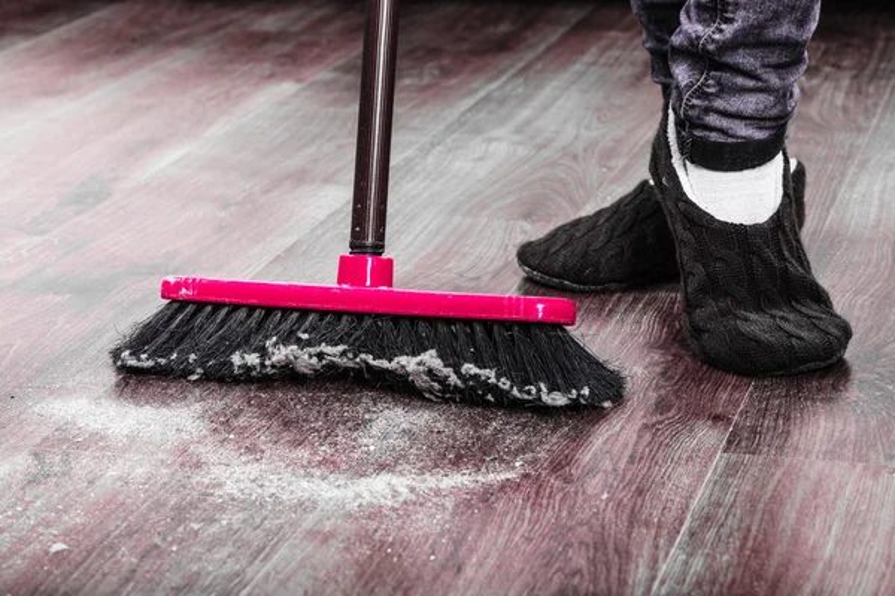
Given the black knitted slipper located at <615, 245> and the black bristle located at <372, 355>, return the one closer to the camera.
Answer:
the black bristle
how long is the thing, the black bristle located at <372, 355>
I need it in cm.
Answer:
32 centimetres
